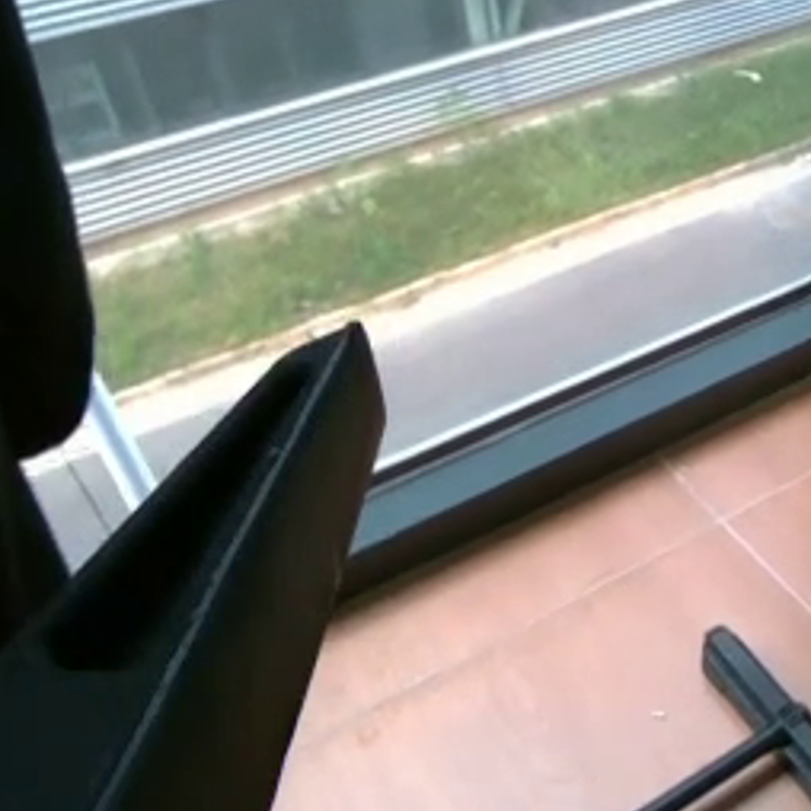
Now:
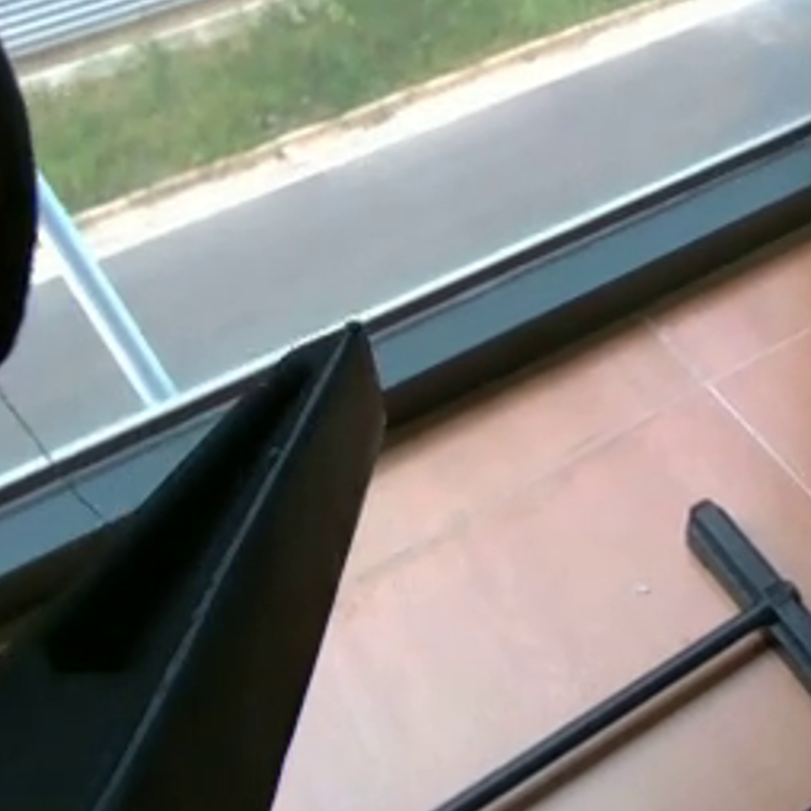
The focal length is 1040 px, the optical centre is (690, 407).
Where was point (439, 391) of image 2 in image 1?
[464, 528]
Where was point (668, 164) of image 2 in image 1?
[678, 313]
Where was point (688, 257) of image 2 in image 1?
[698, 399]
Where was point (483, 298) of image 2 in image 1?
[505, 441]
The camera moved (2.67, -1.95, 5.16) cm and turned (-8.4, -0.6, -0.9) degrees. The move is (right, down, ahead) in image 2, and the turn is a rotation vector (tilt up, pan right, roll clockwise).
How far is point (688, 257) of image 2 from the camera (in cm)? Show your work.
Match in image 1: (698, 399)
Lens distortion: small
Corrected for the turn = (698, 399) rotated by (8.4, 0.6, 0.9) degrees = (710, 245)
Disparity in x = 710 - 688 = 22 px
Pixels from centre = 710 - 690 = 20 px
Depth = (focal length * move right - pixels from centre * move ahead) / disparity = (1040 * 2.67 - 20 * 5.16) / 22 = (2776.8 - 103.2) / 22 = 2673.6 / 22 = 121.5 cm
